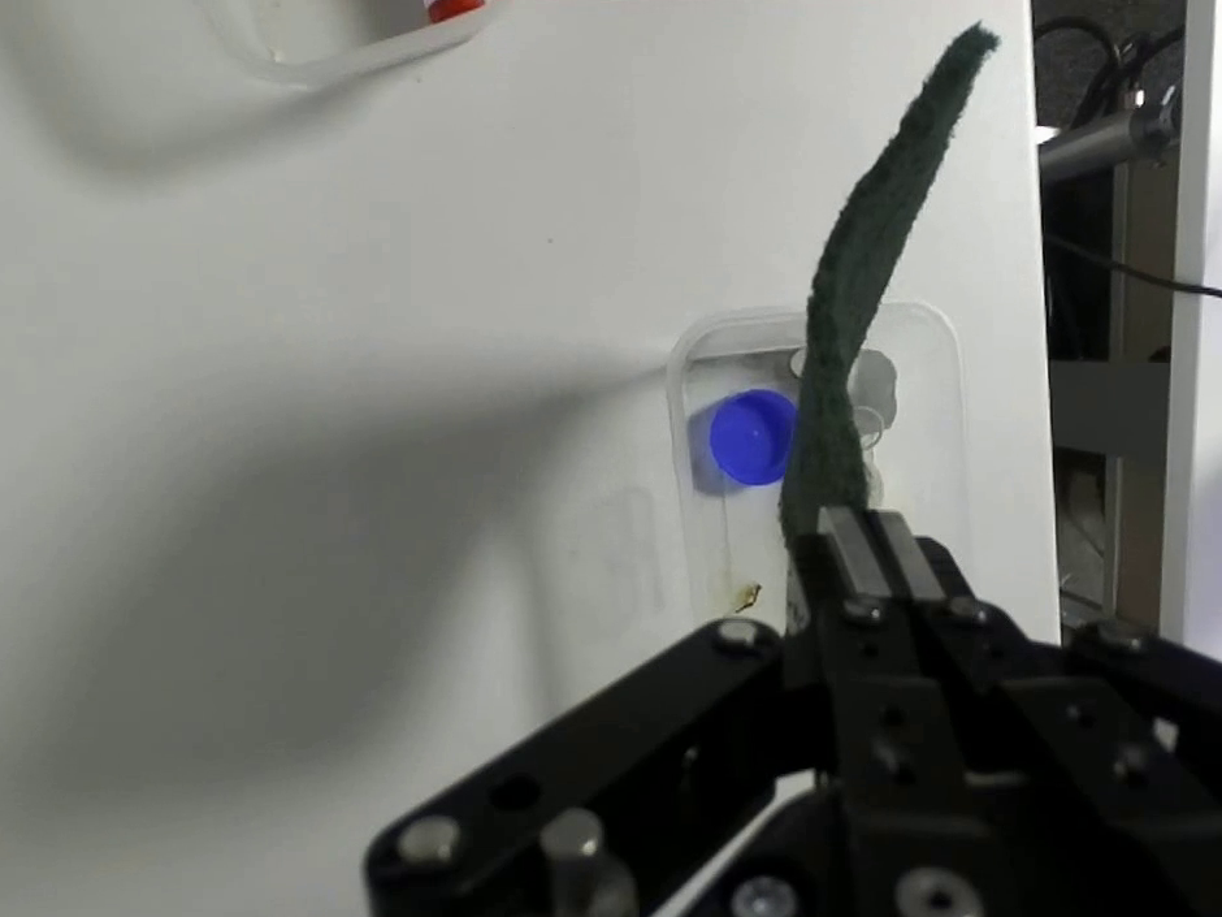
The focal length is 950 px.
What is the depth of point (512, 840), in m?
0.086
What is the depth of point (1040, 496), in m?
0.426
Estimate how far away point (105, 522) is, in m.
0.343
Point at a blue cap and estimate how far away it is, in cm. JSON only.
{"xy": [750, 433], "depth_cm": 37.9}
